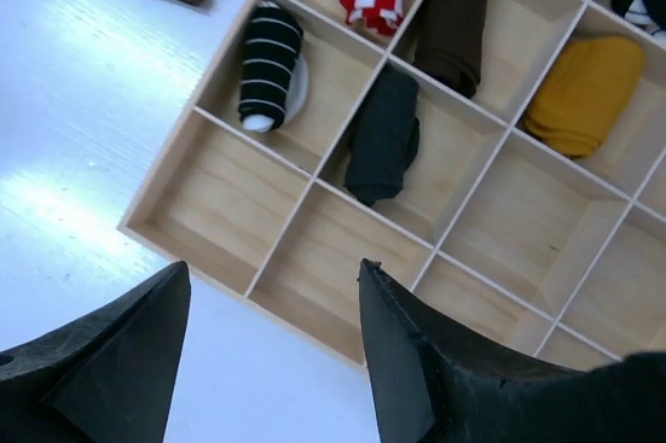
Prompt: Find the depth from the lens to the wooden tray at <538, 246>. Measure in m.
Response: It's 0.41 metres away.

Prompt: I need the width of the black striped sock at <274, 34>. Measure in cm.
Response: I'd say 4 centimetres.

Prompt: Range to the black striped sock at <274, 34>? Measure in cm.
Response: 36 centimetres from the camera.

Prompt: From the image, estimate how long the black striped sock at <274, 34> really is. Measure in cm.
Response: Somewhere around 9 centimetres.

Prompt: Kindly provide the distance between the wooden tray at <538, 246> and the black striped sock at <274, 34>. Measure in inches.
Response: That's roughly 11 inches.

